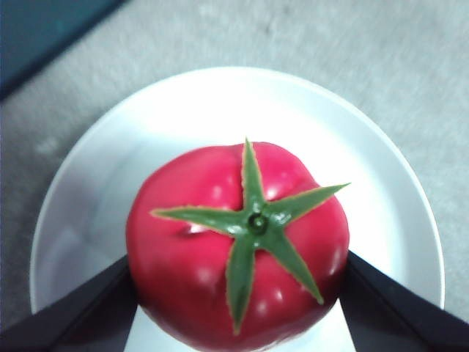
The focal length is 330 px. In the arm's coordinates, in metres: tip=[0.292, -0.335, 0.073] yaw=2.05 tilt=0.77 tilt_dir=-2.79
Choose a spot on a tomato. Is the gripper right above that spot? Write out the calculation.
Tomato: at (234, 249)
Where the gripper would land: (242, 256)
Error right in the picture ≈ -0.005 m
Error up in the picture ≈ -0.002 m
Picture right, in the arm's axes = (cos(yaw), sin(yaw)) = (cos(2.05), sin(2.05)) = (-0.461, 0.887)
Picture up, in the arm's axes = (-sin(yaw), cos(yaw)) = (-0.887, -0.461)
Move = error right × picture right + error up × picture up = -0.005 × (-0.461, 0.887) + (-0.002) × (-0.887, -0.461) = (0.004, -0.004) m
Goal = tip + move = (0.292, -0.335) + (0.004, -0.004) = (0.296, -0.339) m
Length of the move = √(0.004² + (-0.004)²) = 0.006 m
Lined up (within 0.02 m)? 0.006 < 0.02, so yes
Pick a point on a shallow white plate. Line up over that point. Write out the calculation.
Shallow white plate: at (220, 110)
Where the gripper would land: (242, 256)
Error right in the picture ≈ -0.008 m
Error up in the picture ≈ 0.086 m
Picture right, in the arm's axes = (cos(yaw), sin(yaw)) = (cos(2.05), sin(2.05)) = (-0.461, 0.887)
Picture up, in the arm's axes = (-sin(yaw), cos(yaw)) = (-0.887, -0.461)
Move = error right × picture right + error up × picture up = -0.008 × (-0.461, 0.887) + 0.086 × (-0.887, -0.461) = (-0.073, -0.047) m
Goal = tip + move = (0.292, -0.335) + (-0.073, -0.047) = (0.219, -0.382) m
Length of the move = √((-0.073)² + (-0.047)²) = 0.087 m
Lined up before the move (within 0.02 m)? 0.087 ≥ 0.02, so no
